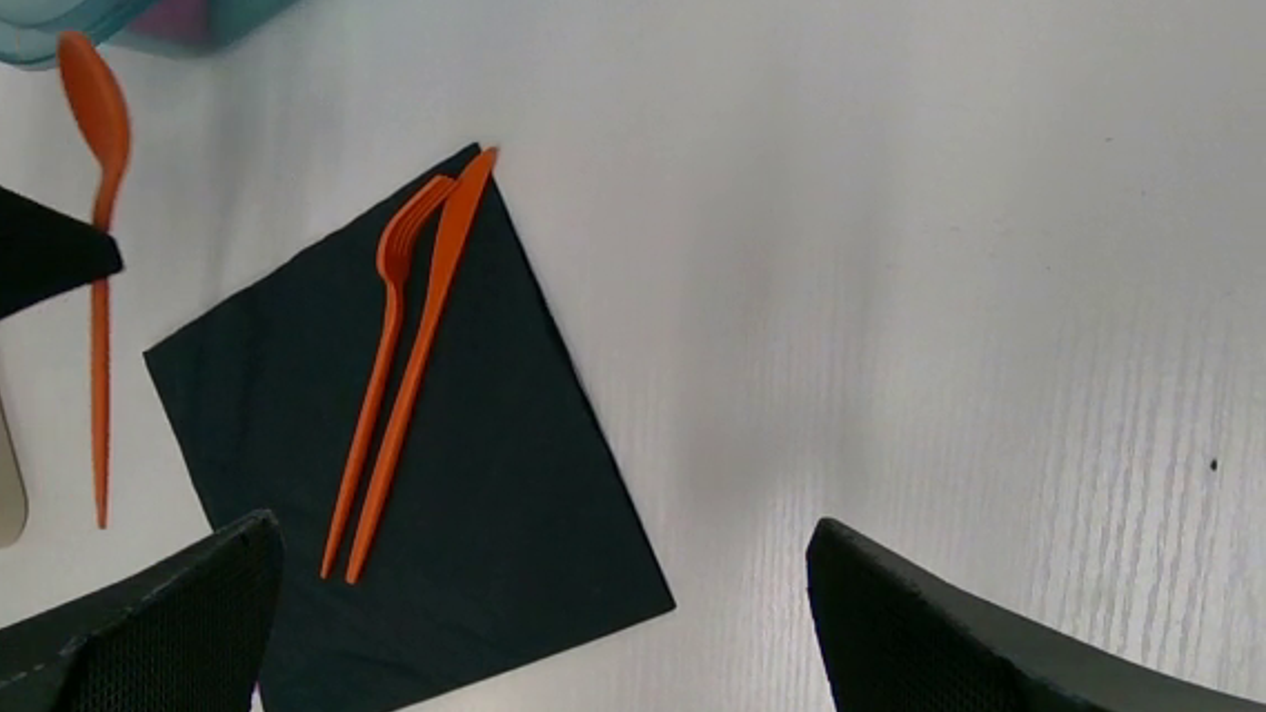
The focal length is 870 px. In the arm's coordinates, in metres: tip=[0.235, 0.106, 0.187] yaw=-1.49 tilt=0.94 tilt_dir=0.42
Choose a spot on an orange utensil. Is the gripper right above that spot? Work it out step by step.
Orange utensil: at (92, 87)
Going straight down, the gripper lands at: (752, 470)
Gap right in the picture: about -0.184 m
Gap up in the picture: about 0.121 m
Picture right, in the arm's axes = (cos(yaw), sin(yaw)) = (cos(-1.49), sin(-1.49)) = (0.081, -0.997)
Picture up, in the arm's axes = (-sin(yaw), cos(yaw)) = (0.997, 0.081)
Move = gap right * picture right + gap up * picture up = -0.184 * (0.081, -0.997) + 0.121 * (0.997, 0.081) = (0.106, 0.193) m
Target = tip + move = (0.235, 0.106) + (0.106, 0.193) = (0.341, 0.299) m
Length of the move = sqrt(0.106^2 + 0.193^2) = 0.220 m
Lined up (within 0.02 m)? 0.220 >= 0.02, so no
